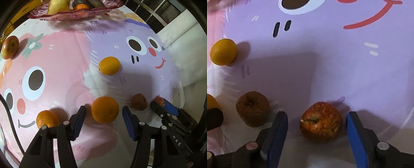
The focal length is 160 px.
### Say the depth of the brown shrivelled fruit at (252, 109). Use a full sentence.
From where the picture was taken, the brown shrivelled fruit at (252, 109) is about 12.9 centimetres away.

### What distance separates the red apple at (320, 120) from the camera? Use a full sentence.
The red apple at (320, 120) is at a depth of 11.0 centimetres.

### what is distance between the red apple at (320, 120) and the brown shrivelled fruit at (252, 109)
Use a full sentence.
The 3D distance between the red apple at (320, 120) and the brown shrivelled fruit at (252, 109) comes to 6.0 centimetres.

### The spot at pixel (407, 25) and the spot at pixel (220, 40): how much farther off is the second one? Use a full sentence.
The spot at pixel (220, 40) is more remote from the camera than the spot at pixel (407, 25) by 2.2 centimetres.

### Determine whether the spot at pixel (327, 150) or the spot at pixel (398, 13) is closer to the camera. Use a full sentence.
Weighing the spot at pixel (327, 150) against the spot at pixel (398, 13) for camera distance, the nearer is the spot at pixel (327, 150).

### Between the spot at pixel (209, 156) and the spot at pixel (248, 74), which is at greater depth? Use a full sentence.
Between the spot at pixel (248, 74) and the spot at pixel (209, 156), the one that lies farther from the camera is the spot at pixel (248, 74).

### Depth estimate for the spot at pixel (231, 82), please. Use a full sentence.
The distance between the lens and the spot at pixel (231, 82) is 17.2 centimetres.

